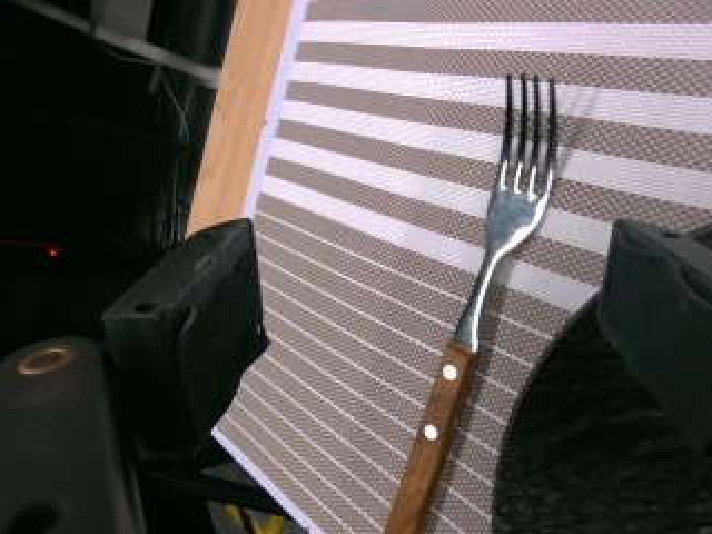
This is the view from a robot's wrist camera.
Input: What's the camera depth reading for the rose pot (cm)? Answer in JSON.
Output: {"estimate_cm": null}
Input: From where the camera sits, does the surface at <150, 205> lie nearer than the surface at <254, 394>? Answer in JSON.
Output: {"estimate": false}
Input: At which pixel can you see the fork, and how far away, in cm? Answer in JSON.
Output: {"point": [483, 290], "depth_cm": 19.1}
